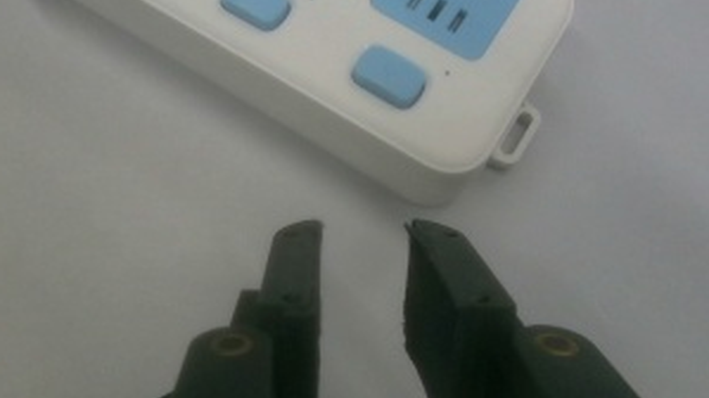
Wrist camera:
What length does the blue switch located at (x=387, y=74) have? about 1.8 cm
